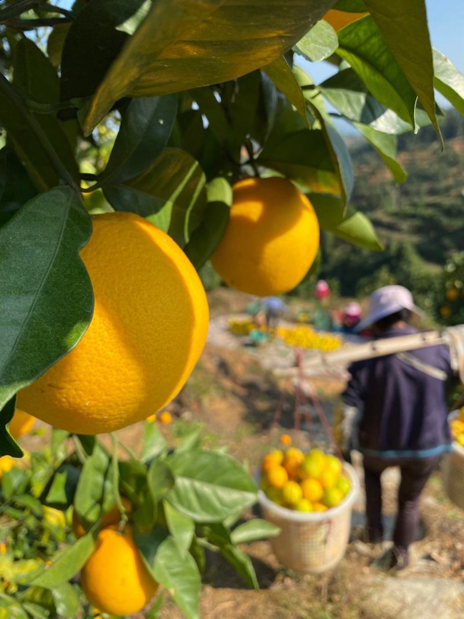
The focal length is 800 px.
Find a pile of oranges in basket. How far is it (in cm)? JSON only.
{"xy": [304, 480], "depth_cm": 435.6}
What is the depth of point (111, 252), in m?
1.865
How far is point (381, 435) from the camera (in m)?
4.253
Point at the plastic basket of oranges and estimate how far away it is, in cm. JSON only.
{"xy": [308, 507], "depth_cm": 422.7}
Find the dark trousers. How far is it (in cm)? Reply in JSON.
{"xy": [405, 498], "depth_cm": 437.7}
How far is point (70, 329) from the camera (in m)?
1.794
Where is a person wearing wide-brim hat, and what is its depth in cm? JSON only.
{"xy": [399, 419], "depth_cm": 419.1}
